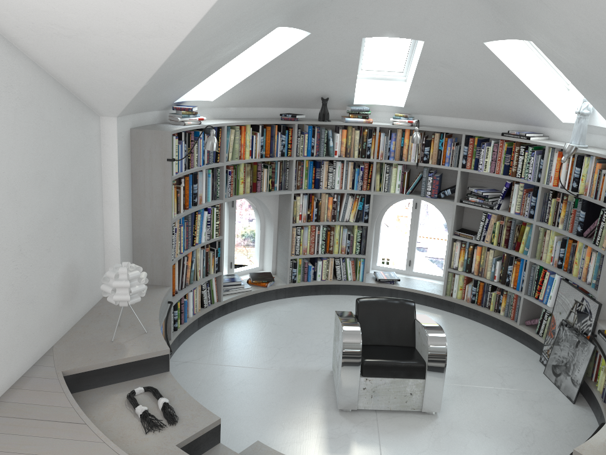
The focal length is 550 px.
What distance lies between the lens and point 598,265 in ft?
15.7

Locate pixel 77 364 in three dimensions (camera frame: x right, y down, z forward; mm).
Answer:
(-1447, 879, 3599)

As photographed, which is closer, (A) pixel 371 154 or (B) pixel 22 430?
(B) pixel 22 430

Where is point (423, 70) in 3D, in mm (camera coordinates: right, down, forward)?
(1203, -1573, 5498)

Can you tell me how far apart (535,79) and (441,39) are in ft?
3.13

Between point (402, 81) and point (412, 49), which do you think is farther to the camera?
point (402, 81)

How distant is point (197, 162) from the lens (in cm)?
517

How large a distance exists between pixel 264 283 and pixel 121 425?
10.2 ft

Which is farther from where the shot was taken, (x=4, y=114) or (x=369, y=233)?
(x=369, y=233)

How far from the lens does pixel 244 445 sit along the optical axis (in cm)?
400

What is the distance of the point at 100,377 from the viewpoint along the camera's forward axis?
12.0 ft

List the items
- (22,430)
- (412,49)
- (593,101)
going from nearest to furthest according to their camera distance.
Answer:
(22,430), (593,101), (412,49)

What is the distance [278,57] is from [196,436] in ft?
10.9

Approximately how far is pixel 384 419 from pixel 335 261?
8.15 feet

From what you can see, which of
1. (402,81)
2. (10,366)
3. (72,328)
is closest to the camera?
(10,366)

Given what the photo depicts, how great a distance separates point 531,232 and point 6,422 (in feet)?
15.4

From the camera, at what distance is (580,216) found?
4991mm

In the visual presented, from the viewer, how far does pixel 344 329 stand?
438 cm

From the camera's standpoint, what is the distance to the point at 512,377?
5.09 meters

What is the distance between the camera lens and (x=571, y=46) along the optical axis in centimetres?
373

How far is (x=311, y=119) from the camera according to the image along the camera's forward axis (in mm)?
6214

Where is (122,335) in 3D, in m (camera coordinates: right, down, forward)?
(-1.29, 0.77, 4.00)

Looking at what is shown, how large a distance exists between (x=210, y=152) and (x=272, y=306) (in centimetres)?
194
